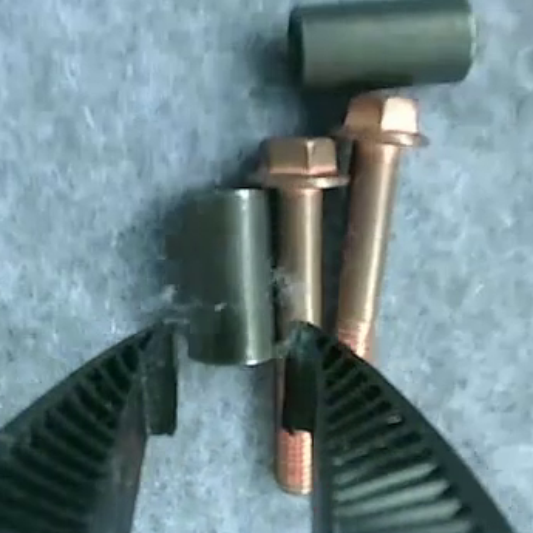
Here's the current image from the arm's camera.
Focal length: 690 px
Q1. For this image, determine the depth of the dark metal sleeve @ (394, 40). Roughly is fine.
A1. ~5 inches

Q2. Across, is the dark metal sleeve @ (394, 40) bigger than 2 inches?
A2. no

